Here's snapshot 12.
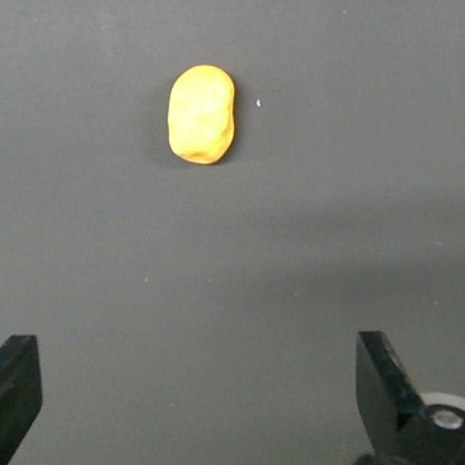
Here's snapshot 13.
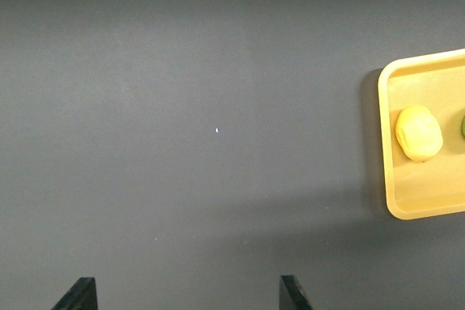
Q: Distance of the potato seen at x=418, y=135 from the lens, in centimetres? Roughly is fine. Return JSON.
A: {"estimate_cm": 47}
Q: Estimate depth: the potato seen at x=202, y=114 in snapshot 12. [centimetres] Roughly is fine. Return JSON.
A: {"estimate_cm": 51}
